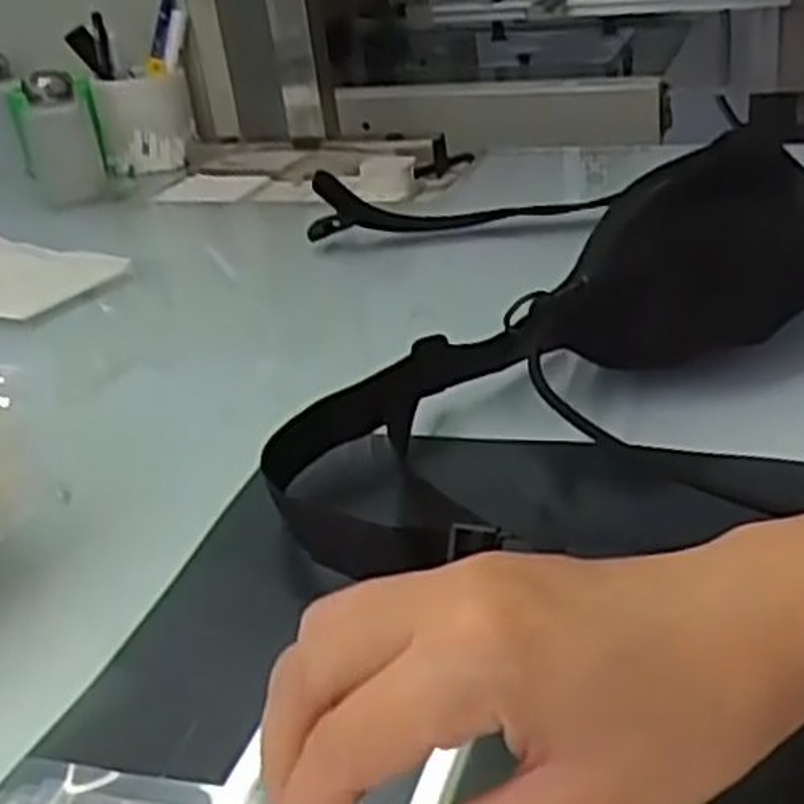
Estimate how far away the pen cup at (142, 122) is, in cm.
103.7
